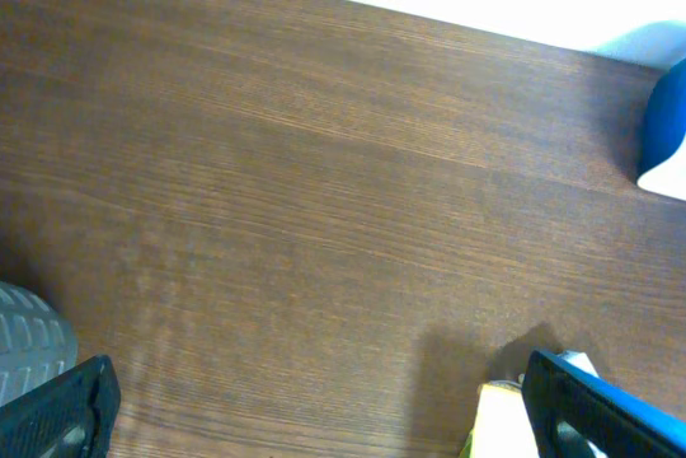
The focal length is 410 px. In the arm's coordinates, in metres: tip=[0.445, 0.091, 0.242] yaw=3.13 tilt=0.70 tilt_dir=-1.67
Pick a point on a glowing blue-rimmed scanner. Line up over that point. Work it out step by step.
Glowing blue-rimmed scanner: pixel (685, 141)
Spot straight below the gripper: (301, 344)
Error right in the image ≈ 0.316 m
Error up in the image ≈ 0.166 m
Image right, in the arm's axes = (cos(yaw), sin(yaw)) = (cos(3.13), sin(3.13)) = (-1.000, 0.012)
Image up, in the arm's axes = (-sin(yaw), cos(yaw)) = (-0.012, -1.000)
Move = error right · image right + error up · image up = 0.316 · (-1.000, 0.012) + 0.166 · (-0.012, -1.000) = (-0.318, -0.162) m
Target = tip + move = (0.445, 0.091) + (-0.318, -0.162) = (0.127, -0.071) m
Distance to move = √((-0.318)² + (-0.162)²) = 0.357 m
Lined up to begin with (within 0.02 m)? 0.357 ≥ 0.02, so no
